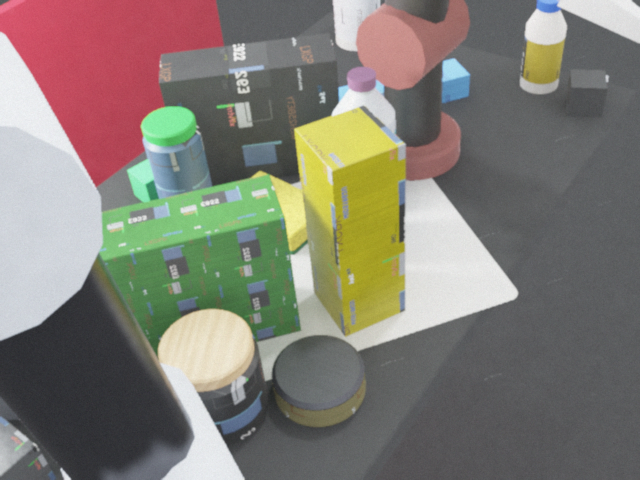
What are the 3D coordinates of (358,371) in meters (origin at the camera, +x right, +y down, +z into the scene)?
(0.035, 0.118, 0.702)

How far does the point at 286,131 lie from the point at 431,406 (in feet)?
3.182

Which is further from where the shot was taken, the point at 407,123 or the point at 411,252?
the point at 407,123

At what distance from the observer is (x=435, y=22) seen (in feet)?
2.724

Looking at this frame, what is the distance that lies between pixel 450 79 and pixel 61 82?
0.608 meters

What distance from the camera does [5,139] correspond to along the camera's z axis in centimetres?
27.9

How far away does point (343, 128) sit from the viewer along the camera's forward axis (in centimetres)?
67.6

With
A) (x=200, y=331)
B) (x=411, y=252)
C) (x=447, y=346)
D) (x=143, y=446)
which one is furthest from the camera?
(x=411, y=252)

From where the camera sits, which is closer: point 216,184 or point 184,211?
point 184,211

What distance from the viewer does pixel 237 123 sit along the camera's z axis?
0.913m

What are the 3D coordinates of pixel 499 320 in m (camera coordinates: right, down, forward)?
(0.432, 0.194, 1.876)

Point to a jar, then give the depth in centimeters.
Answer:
(220, 369), 63.9 centimeters

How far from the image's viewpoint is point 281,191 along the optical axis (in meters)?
0.906

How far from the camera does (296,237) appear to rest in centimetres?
85.6

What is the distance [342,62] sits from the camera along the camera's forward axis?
116.4cm

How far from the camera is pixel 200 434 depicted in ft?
1.683

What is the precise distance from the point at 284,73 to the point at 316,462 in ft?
1.411

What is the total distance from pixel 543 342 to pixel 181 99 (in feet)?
4.006
